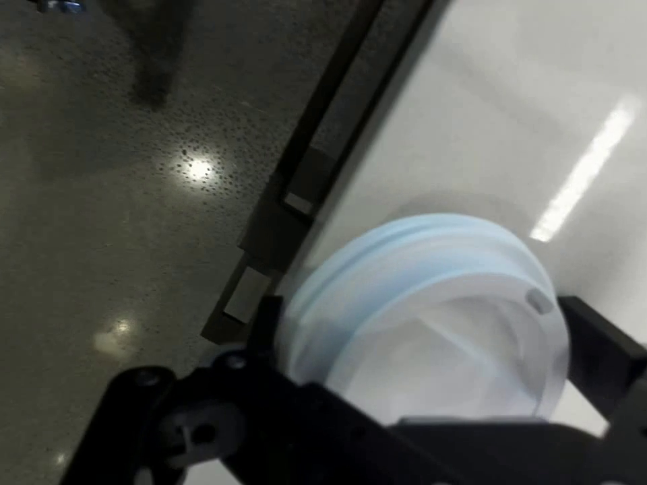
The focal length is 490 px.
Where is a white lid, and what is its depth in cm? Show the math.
Location: (424, 330)
Opposite edges: (280, 322), (563, 315)
Size in the image = √((563 - 280)² + (322 - 315)²) = 283 px
Physical size ≈ 7.8 cm
Depth = focal length · physical size / size in the image = 490 · 7.8 / 283 = 13.5 cm
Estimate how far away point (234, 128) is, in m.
1.035
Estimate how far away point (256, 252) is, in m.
0.270
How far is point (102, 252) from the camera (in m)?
1.100
